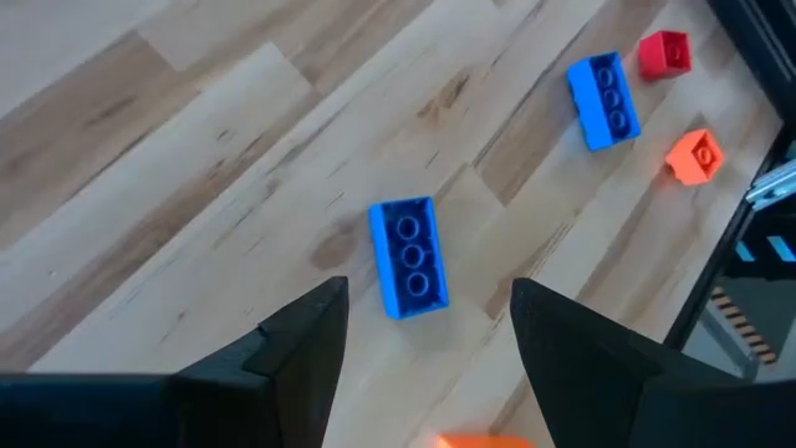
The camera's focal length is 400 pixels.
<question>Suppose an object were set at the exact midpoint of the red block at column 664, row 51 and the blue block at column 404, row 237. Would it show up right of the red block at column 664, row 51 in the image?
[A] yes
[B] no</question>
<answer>B</answer>
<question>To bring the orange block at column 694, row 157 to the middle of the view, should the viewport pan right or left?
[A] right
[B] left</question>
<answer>A</answer>
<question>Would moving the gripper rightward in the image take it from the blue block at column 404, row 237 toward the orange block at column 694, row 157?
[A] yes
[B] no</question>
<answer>A</answer>
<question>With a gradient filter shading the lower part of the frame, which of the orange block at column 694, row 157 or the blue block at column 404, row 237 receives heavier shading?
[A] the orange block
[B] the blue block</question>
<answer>B</answer>
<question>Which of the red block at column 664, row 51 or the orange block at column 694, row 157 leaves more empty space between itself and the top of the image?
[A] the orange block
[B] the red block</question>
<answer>A</answer>
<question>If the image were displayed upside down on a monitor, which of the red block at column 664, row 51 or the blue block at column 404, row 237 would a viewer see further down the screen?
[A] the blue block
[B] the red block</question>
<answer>B</answer>
